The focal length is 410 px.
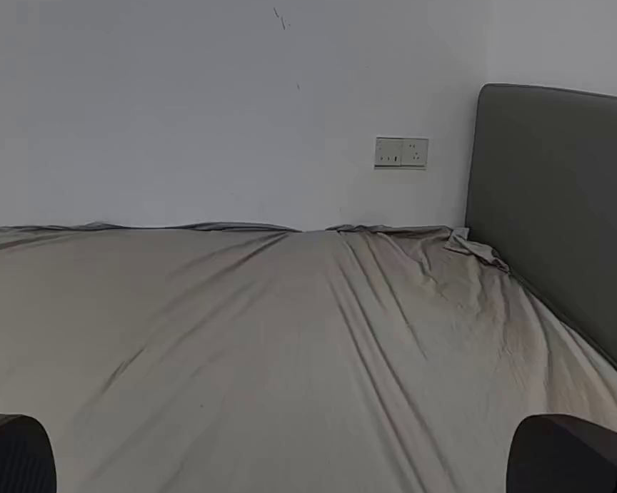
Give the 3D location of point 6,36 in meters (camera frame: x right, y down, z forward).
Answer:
(-0.565, -0.396, 0.552)

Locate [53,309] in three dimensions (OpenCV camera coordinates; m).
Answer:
(-0.383, 0.100, 0.531)

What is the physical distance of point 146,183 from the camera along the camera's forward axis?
735 millimetres

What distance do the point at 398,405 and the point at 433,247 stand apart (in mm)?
386

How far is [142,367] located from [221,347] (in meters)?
0.102

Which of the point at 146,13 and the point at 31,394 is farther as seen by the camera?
the point at 146,13

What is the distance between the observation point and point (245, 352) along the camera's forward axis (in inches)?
19.21

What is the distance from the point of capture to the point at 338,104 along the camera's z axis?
70.1 cm

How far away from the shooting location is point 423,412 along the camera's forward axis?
409 mm

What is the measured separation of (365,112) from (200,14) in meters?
0.342

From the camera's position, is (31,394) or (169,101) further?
(169,101)

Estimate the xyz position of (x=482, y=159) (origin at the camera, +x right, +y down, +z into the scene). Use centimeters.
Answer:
(33.8, -16.5, 73.1)

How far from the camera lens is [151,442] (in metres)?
0.364

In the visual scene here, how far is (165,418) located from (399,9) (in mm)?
715

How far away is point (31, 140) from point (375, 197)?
2.309ft

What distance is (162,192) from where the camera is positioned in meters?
0.749

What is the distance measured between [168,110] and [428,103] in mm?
481

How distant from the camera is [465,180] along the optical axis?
0.801 m

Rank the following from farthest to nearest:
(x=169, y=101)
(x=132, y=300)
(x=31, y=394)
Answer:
(x=169, y=101) → (x=132, y=300) → (x=31, y=394)

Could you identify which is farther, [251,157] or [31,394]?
[251,157]

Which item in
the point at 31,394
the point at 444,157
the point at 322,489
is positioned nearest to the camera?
the point at 322,489

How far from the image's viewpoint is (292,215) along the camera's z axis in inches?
31.56

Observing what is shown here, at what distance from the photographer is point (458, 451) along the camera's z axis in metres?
0.363
